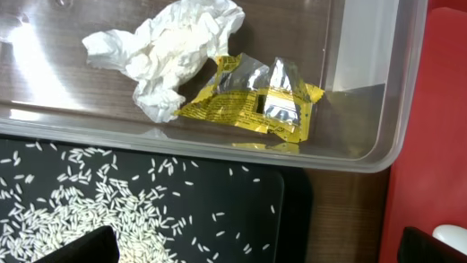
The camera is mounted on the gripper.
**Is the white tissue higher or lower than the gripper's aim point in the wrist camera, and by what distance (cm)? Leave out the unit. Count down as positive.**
-3.6

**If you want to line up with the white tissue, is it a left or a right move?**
left

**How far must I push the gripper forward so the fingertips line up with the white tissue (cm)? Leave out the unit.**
12.6

